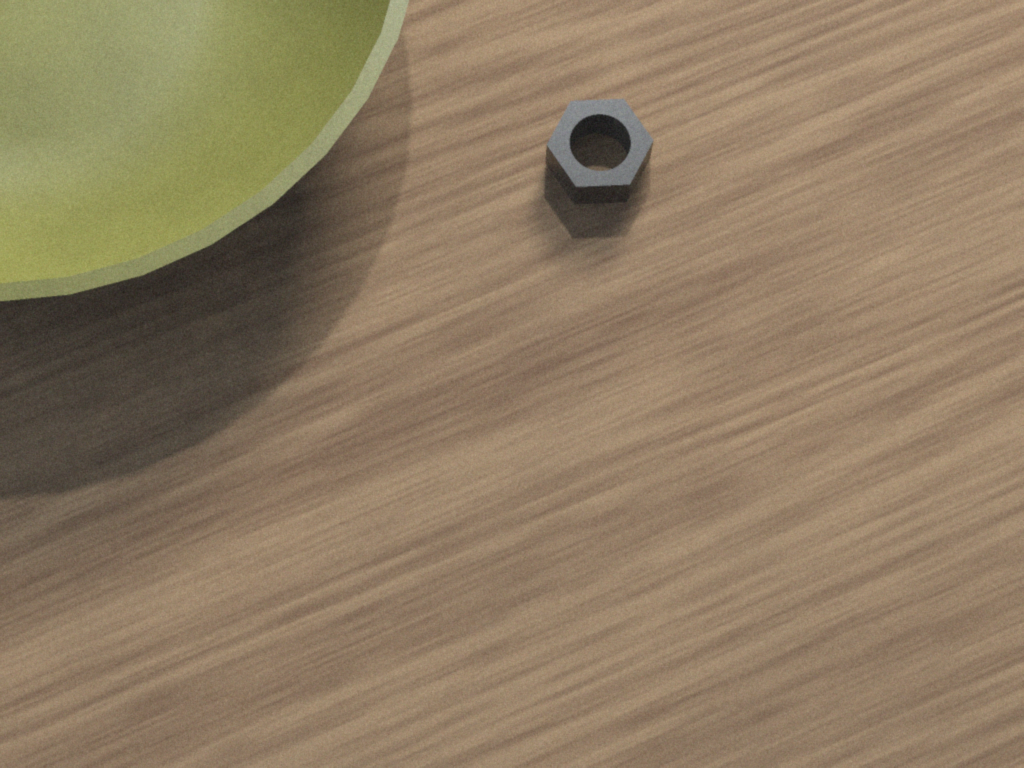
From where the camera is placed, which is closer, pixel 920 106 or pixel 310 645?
pixel 310 645

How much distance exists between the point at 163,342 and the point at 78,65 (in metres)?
0.053

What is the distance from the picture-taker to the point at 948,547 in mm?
380

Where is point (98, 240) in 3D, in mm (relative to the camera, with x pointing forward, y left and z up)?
(377, 69, 24)

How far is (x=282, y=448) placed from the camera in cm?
38.4

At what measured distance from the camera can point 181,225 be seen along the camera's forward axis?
37.3 centimetres

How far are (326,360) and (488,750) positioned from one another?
72 millimetres

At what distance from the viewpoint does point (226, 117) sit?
39.4 centimetres

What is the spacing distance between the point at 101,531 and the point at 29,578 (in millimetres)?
14

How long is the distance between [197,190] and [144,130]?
2.1 centimetres

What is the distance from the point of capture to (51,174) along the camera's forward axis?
1.291ft

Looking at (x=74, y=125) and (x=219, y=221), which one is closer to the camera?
(x=219, y=221)

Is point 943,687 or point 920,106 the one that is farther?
point 920,106

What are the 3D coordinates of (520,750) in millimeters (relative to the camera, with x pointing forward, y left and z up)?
(369, -1, -60)

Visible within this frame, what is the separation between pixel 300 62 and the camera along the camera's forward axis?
0.391 meters

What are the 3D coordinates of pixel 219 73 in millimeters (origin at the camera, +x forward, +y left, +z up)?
(399, 51, 55)

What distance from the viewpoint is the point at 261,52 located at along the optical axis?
398mm

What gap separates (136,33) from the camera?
15.81 inches

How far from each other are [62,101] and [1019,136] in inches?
6.64

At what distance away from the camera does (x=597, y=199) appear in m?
0.395

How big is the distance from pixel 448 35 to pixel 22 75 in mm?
75
